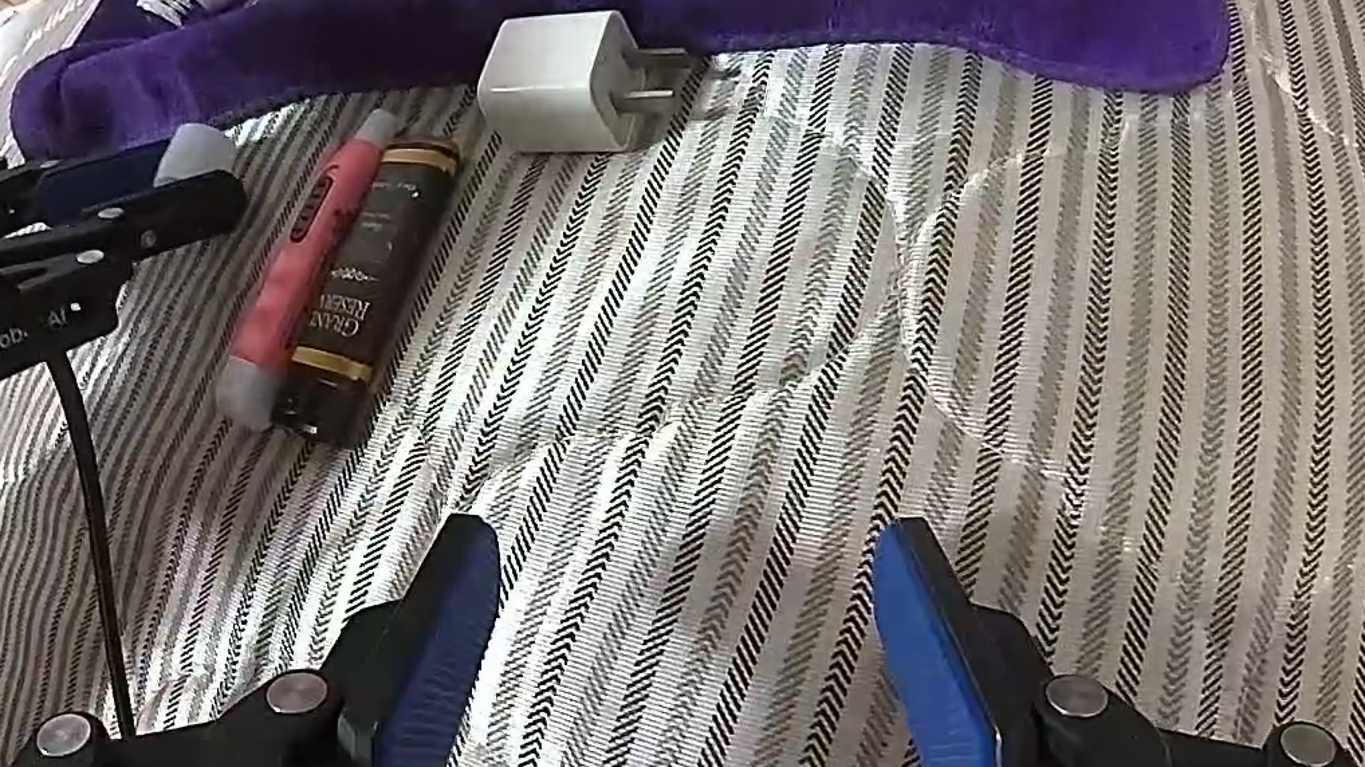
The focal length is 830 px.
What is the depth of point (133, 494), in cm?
18.7
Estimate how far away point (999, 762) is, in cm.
6.8
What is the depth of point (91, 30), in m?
0.250
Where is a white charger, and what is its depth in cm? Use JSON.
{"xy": [558, 82], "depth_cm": 16.9}
